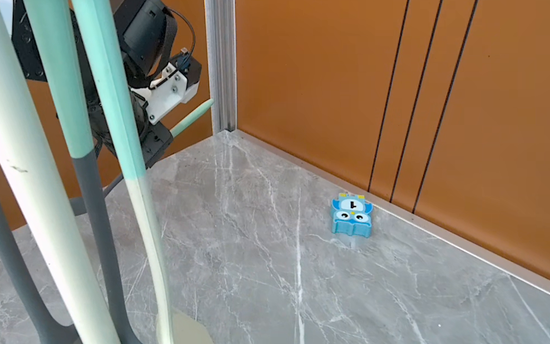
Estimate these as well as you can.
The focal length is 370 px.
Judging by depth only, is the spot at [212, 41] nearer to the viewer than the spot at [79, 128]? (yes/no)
no
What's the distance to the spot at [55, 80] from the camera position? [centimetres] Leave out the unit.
13.4
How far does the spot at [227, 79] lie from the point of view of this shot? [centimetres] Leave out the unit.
80.5
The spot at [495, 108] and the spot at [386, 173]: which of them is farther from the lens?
spot at [386, 173]
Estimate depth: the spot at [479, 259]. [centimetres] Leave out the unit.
54.6
